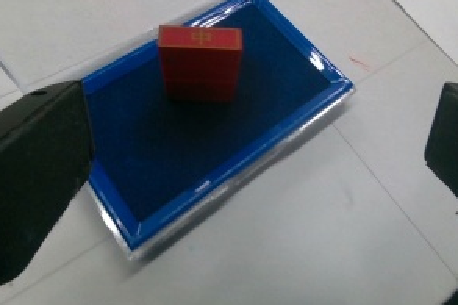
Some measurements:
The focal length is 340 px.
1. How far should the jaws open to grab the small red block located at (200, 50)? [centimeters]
3.1
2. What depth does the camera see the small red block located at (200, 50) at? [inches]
5.1
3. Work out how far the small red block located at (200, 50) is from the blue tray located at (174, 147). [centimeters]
5.0
